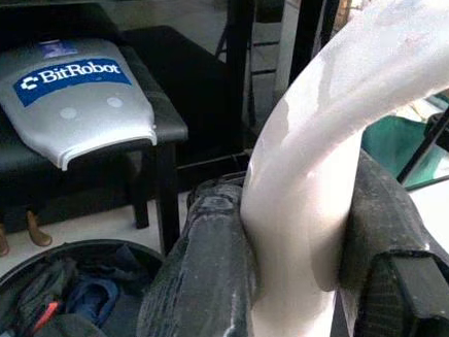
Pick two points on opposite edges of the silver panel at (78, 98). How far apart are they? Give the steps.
Real size ≈ 17.1 cm
Edges: (10, 119), (138, 81)
Size in pixels = √((138 - 10)² + (119 - 81)²) = 134 px
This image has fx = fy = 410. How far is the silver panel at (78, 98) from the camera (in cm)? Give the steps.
Distance from the camera = focal length × real size / size in pixels = 410 × 17.1 / 134 = 52.3 cm
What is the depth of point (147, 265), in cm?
62.1
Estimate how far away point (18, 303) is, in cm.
53.9
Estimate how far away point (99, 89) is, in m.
0.535
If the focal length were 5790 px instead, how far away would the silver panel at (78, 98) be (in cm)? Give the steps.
Distance from the camera = focal length × real size / size in pixels = 5790 × 17.1 / 134 = 738.9 cm
